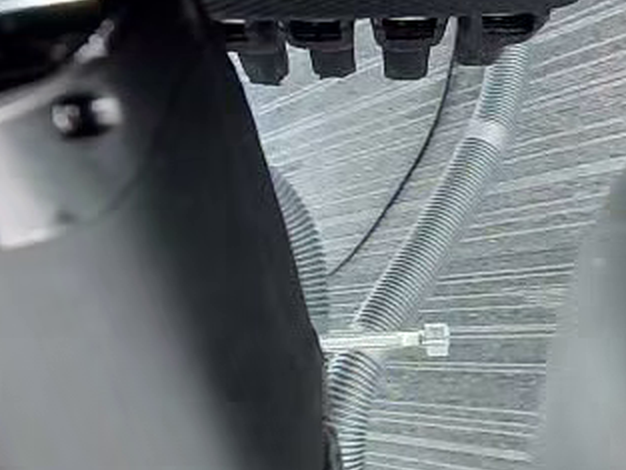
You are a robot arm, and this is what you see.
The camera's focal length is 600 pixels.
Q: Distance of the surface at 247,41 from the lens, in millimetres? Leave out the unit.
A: 98
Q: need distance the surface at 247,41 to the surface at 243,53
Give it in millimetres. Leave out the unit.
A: 6
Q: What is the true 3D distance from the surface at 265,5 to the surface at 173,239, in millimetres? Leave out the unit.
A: 37
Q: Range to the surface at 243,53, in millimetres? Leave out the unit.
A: 104
